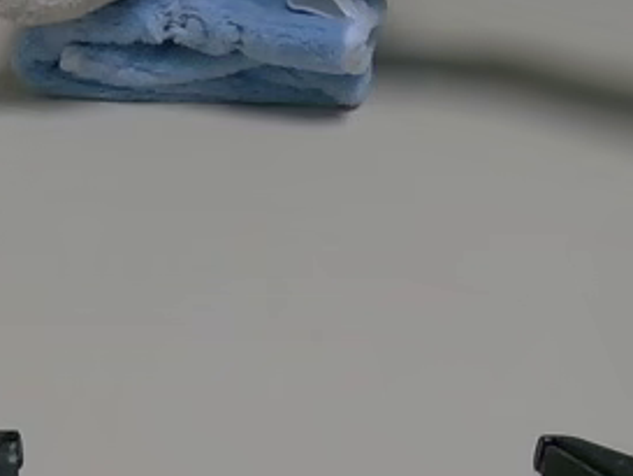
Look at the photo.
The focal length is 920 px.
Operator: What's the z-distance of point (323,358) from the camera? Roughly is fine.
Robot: Roughly 29 centimetres.
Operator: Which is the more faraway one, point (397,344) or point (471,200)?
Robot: Point (471,200) is more distant.
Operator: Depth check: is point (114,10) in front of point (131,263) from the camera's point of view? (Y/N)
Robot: N
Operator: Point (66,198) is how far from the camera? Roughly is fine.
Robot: The camera is 37 centimetres from point (66,198).
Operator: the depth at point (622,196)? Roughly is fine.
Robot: Roughly 39 centimetres from the viewpoint.
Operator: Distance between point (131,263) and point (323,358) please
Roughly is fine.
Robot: They're about 9 centimetres apart.
